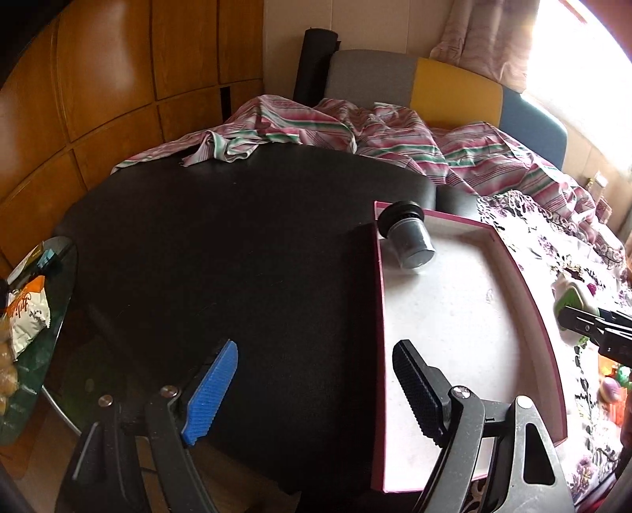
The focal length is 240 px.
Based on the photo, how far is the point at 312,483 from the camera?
119 millimetres

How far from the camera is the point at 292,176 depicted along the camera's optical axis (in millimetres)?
404

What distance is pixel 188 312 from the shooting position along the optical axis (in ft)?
0.69

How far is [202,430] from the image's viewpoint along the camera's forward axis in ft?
0.21

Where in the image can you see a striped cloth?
(355, 130)

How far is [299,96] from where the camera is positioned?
923 millimetres

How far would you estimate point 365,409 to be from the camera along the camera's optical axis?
0.16m

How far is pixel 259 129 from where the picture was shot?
1.778 ft

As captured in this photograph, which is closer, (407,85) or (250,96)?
(407,85)

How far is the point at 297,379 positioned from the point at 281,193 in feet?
0.92

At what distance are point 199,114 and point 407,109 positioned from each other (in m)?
0.87

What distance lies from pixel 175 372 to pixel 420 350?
207 millimetres

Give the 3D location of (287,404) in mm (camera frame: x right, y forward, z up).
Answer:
(-20, 160, -94)

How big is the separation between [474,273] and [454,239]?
0.06m

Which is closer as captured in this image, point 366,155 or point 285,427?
point 285,427

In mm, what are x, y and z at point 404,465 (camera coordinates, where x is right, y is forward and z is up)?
(63, 121, -131)

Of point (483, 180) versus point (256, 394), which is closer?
point (256, 394)

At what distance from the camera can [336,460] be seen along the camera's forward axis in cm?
13.1
